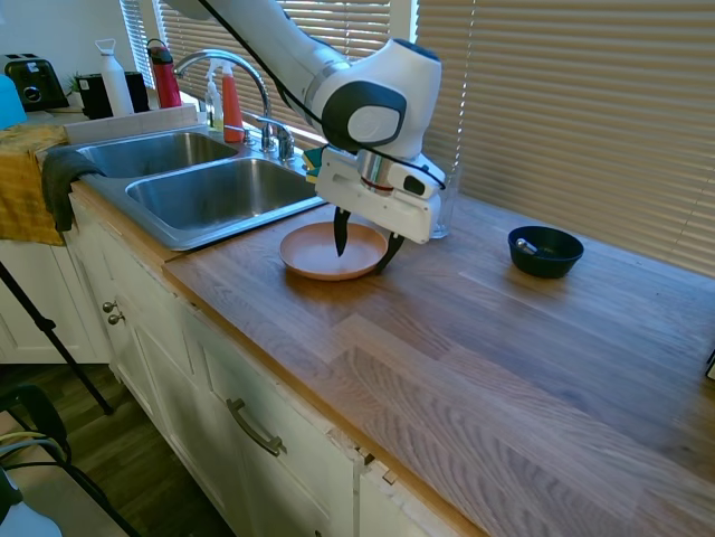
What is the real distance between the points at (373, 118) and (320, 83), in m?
0.07
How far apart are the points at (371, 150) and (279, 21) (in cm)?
18.7
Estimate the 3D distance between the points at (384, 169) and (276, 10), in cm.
22.7
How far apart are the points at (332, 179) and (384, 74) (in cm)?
20.0
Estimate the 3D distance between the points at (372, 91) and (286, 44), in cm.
13.2
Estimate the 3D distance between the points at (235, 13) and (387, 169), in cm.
25.4
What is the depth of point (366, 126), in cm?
51.7
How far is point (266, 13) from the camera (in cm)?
49.8
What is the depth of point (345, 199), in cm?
68.3
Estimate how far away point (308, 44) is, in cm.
55.4
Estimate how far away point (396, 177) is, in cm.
60.3
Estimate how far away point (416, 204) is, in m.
0.63
